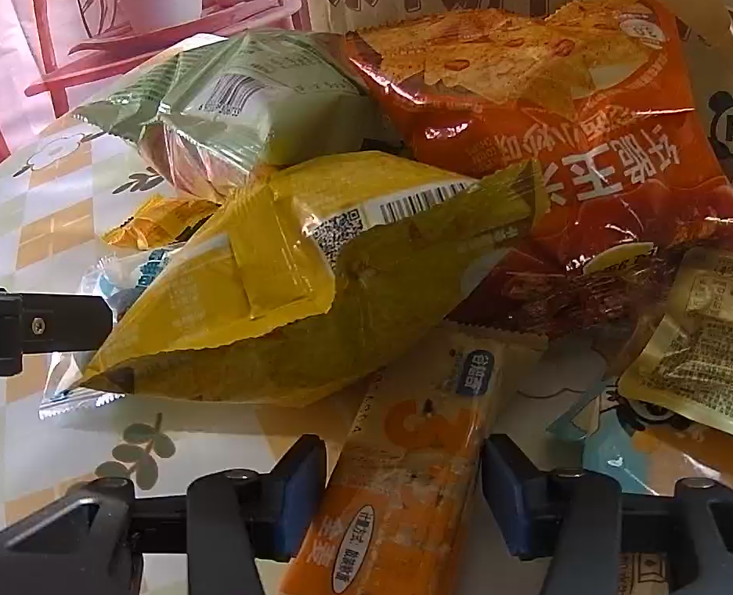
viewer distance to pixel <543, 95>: 178 millimetres
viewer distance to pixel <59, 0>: 712 millimetres
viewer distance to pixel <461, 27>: 207 millimetres
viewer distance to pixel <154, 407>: 216 millimetres
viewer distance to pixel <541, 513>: 92 millimetres
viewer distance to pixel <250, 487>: 96 millimetres
